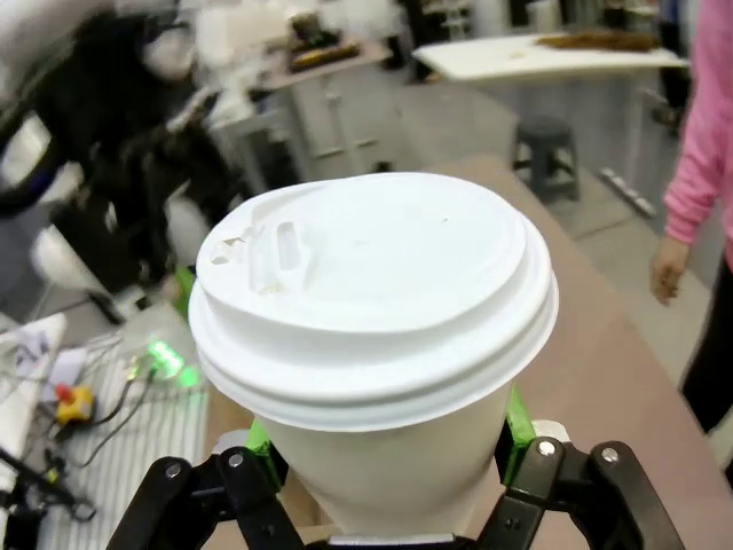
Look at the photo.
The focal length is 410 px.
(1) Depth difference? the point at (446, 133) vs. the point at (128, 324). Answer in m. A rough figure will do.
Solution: About 2.2 m
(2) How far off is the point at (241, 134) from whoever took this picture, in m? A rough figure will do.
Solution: About 2.0 m
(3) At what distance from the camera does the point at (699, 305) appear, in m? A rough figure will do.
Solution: About 1.4 m
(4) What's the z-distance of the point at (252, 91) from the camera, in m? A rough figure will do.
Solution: About 2.4 m
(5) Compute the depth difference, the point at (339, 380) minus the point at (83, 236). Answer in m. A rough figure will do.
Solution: About -0.1 m
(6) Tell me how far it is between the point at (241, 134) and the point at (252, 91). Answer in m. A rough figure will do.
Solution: About 0.6 m
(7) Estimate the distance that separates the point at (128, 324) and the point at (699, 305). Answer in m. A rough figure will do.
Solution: About 2.0 m
